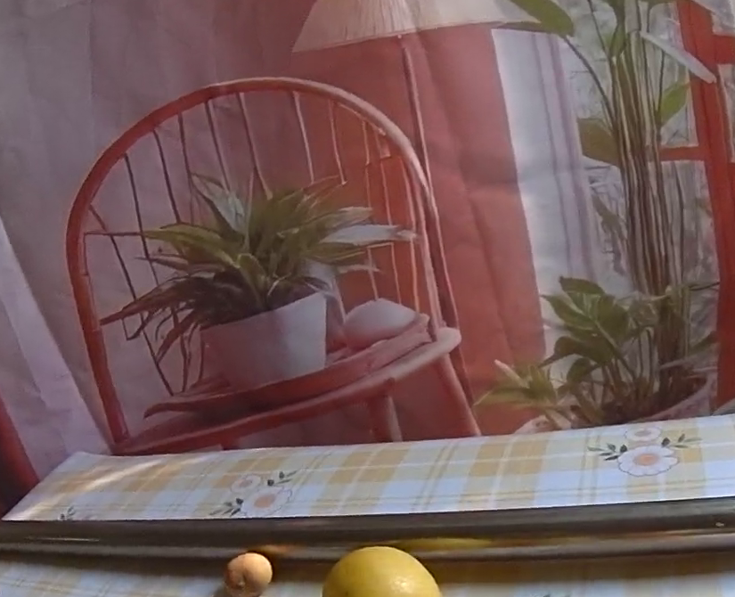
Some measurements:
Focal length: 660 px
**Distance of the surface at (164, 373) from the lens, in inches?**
The camera is 28.3 in from the surface at (164, 373).

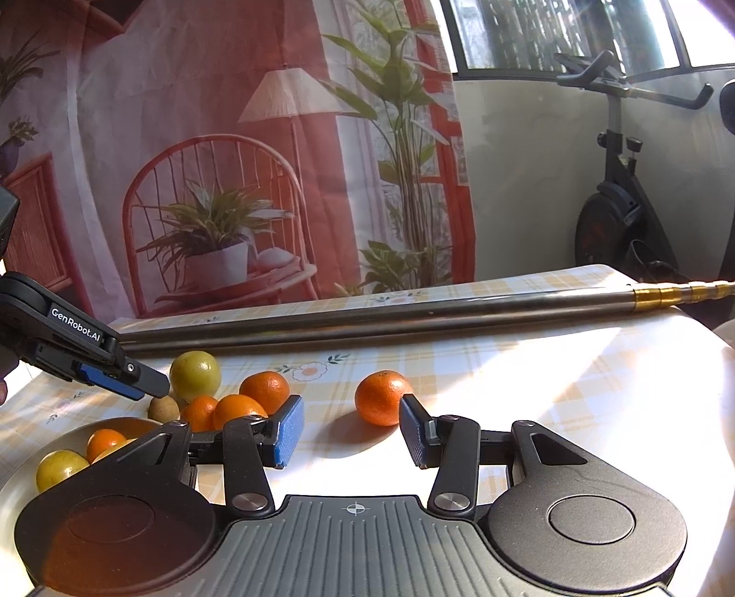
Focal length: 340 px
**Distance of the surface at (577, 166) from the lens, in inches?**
The camera is 41.6 in from the surface at (577, 166).

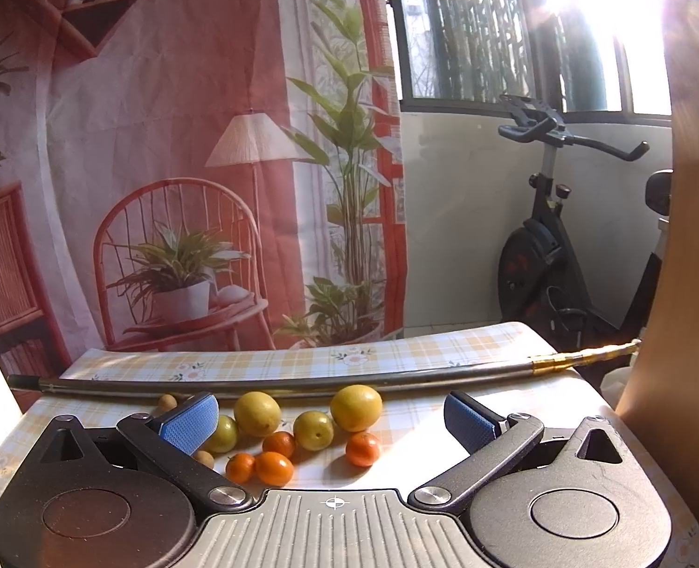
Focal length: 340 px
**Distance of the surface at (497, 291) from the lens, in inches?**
The camera is 60.4 in from the surface at (497, 291).

